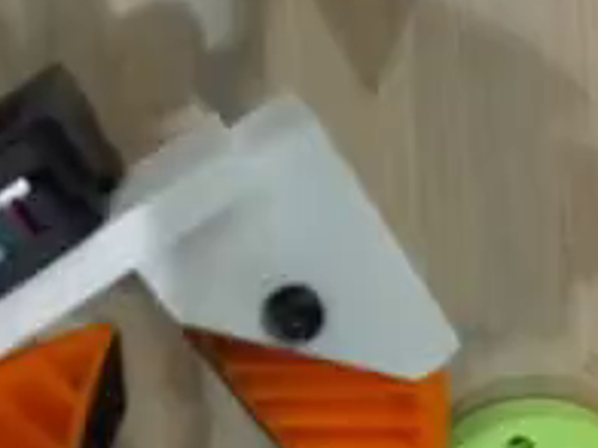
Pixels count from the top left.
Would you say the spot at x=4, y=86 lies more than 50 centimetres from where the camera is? no
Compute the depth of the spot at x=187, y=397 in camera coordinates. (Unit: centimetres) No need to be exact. 39 centimetres
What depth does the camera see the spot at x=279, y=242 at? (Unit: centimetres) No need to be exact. 19 centimetres
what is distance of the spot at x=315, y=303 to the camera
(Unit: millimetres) 196 millimetres
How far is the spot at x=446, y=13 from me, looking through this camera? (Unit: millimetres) 352 millimetres
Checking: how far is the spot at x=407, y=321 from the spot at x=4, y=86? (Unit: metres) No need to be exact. 0.21 metres
